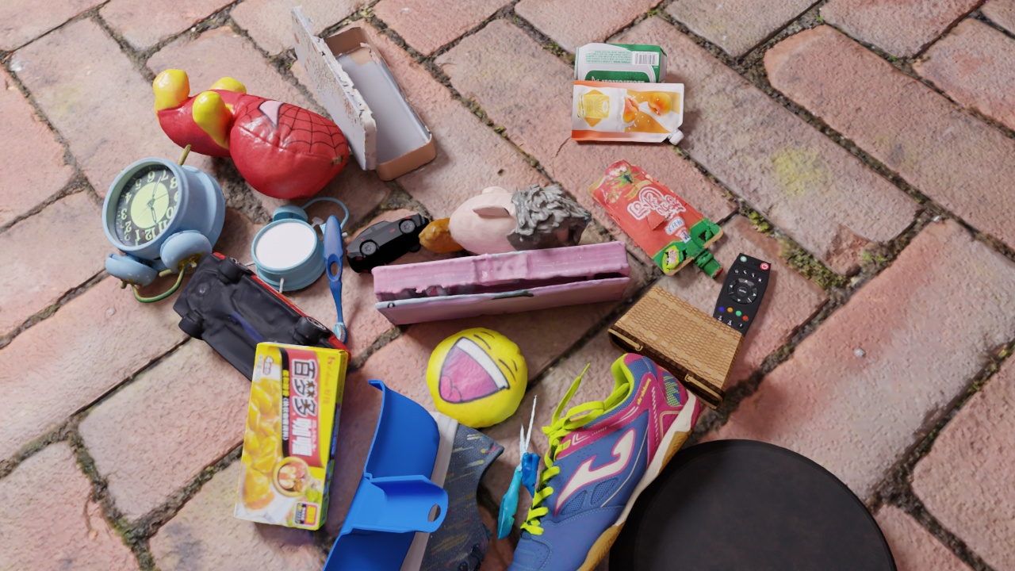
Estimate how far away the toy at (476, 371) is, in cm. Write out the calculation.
Edge pixels: (425, 378), (527, 378)
True span across the line of sight ≈ 9.3 cm
Span in the image = 527 - 425 = 102 px
Focal length ≈ 730 px
Depth = focal length · true span / span in the image = 730 · 9.3 / 102 = 66.6 cm
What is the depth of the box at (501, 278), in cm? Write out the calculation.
Edge pixels: (375, 297), (630, 269)
True span across the line of sight ≈ 23.9 cm
Span in the image = √((630 - 375)² + (297 - 269)²) = 257 px
Depth = focal length · true span / span in the image = 730 · 23.9 / 257 = 67.9 cm
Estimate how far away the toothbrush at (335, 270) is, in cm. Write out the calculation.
Edge pixels: (331, 214), (339, 339)
True span across the line of sight ≈ 12.4 cm
Span in the image = √((339 - 331)² + (339 - 214)²) = 125 px
Depth = focal length · true span / span in the image = 730 · 12.4 / 125 = 72.4 cm
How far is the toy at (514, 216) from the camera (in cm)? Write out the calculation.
Edge pixels: (419, 233), (590, 218)
True span across the line of sight ≈ 16.6 cm
Span in the image = √((590 - 419)² + (233 - 218)²) = 172 px
Depth = focal length · true span / span in the image = 730 · 16.6 / 172 = 70.5 cm
